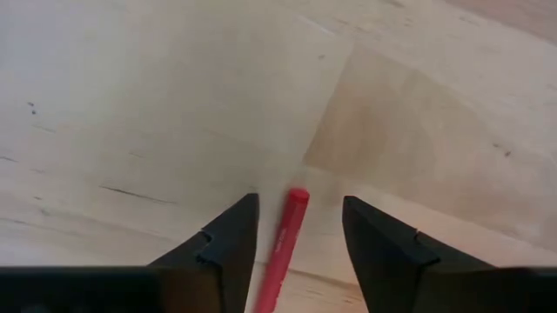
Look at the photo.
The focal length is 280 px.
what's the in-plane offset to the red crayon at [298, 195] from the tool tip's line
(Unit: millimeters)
Left by 2mm, up by 6mm
